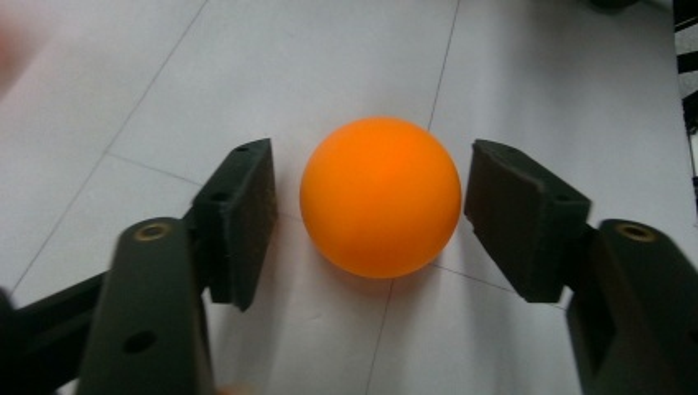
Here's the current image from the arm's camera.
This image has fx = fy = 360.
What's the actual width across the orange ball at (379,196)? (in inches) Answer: about 1.5 in
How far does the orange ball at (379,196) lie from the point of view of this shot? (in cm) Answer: about 7.5 cm
